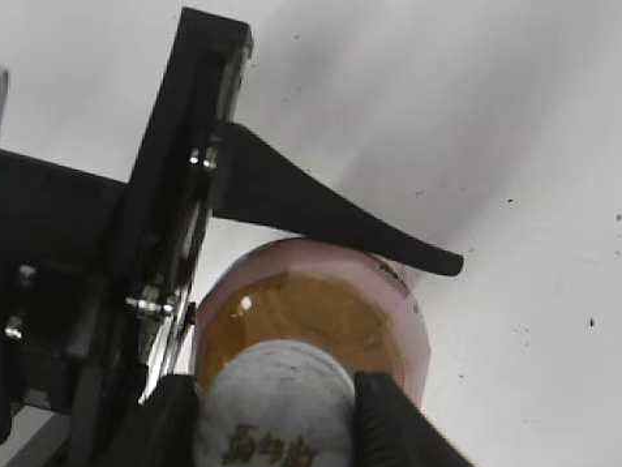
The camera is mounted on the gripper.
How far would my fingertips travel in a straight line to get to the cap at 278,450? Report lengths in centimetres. The cap at 278,450 is 1.7 centimetres away.
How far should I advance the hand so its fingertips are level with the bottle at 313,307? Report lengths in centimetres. 2.8 centimetres ahead.
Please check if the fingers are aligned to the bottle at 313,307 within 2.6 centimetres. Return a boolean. True
